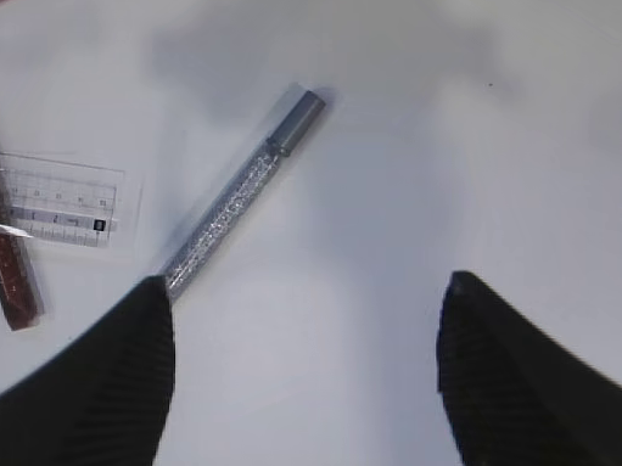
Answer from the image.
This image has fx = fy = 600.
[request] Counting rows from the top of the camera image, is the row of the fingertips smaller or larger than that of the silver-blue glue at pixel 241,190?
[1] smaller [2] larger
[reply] [2] larger
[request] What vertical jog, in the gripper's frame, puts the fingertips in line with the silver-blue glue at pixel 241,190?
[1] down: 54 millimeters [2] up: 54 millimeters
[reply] [1] down: 54 millimeters
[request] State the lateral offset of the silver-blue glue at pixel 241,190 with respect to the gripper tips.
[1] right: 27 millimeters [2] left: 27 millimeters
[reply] [2] left: 27 millimeters
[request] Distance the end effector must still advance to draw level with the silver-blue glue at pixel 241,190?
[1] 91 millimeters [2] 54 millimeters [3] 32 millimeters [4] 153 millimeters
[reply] [4] 153 millimeters
